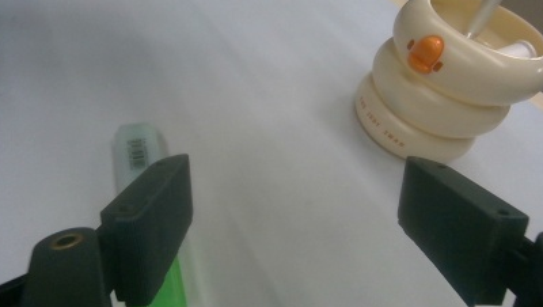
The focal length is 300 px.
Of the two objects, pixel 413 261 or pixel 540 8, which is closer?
pixel 413 261

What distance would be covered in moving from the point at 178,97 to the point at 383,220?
7.00 inches

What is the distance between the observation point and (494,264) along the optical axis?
0.07 meters

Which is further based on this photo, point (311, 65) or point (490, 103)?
point (311, 65)

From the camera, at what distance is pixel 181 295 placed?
13.7 cm

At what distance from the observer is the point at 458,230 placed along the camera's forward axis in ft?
0.25

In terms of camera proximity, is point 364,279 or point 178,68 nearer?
point 364,279

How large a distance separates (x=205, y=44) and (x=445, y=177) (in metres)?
0.25

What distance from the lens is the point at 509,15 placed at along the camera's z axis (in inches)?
8.24

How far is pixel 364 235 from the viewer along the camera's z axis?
0.630 ft

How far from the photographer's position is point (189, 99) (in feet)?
0.77

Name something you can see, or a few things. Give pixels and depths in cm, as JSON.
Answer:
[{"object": "green highlighter", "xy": [141, 155], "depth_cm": 17.6}]

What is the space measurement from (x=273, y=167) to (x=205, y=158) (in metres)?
0.05

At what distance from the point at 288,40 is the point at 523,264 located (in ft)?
0.95

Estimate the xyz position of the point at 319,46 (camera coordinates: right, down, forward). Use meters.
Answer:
(0.052, -0.115, 0.318)

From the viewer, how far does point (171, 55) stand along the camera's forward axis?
26.2 cm

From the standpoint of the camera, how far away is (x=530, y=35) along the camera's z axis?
200mm

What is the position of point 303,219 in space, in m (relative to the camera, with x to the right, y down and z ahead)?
(0.020, 0.042, 0.190)
